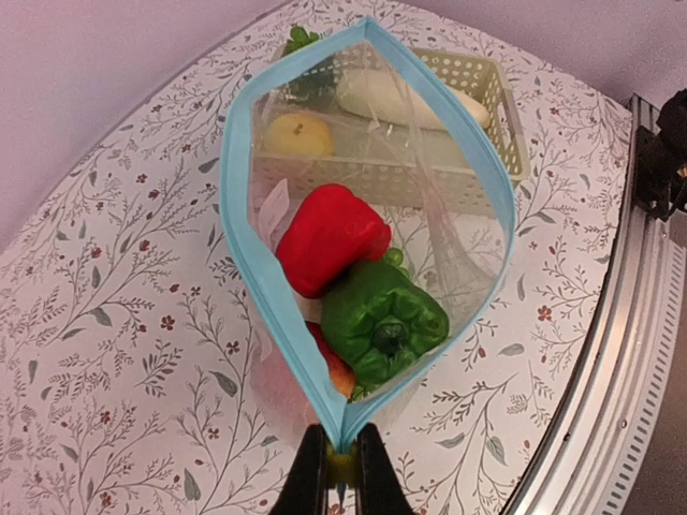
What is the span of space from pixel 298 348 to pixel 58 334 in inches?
16.40

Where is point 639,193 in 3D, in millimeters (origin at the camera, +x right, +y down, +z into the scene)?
(428, -84, 399)

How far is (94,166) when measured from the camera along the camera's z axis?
1.496 feet

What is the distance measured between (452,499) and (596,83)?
756mm

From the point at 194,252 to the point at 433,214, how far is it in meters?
0.267

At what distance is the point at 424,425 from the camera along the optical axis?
302 millimetres

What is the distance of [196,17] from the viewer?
52.9 centimetres

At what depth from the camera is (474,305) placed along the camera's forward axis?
0.335 meters

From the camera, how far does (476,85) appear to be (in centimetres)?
43.3

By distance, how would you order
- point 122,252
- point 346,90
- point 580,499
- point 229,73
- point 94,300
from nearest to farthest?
1. point 580,499
2. point 94,300
3. point 122,252
4. point 346,90
5. point 229,73

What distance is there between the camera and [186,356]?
1.099 ft

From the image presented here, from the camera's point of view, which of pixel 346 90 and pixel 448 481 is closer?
pixel 448 481

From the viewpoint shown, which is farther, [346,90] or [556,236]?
[346,90]

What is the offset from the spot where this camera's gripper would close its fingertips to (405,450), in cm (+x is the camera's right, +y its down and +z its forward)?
(5.8, 12.5, 19.9)

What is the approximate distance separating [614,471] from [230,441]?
1.290ft

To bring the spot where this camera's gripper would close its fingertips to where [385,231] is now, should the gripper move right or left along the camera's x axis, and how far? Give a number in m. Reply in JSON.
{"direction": "right", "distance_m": 0.034}

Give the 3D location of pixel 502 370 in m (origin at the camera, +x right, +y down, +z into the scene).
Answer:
(0.158, 0.115, 0.320)

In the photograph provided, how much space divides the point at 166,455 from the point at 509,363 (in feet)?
1.137

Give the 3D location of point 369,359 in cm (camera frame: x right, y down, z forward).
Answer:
(1.7, 6.3, 20.8)

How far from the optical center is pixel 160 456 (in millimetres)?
289

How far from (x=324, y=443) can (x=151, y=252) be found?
374 millimetres

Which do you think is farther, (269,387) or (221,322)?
(221,322)

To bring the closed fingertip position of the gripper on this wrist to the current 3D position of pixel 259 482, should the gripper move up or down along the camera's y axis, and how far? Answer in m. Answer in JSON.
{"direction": "down", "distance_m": 0.156}

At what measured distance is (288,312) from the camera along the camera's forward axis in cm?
10.5

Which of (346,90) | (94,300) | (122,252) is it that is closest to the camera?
(94,300)

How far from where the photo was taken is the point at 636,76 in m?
0.490

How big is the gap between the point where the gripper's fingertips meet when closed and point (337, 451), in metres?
0.012
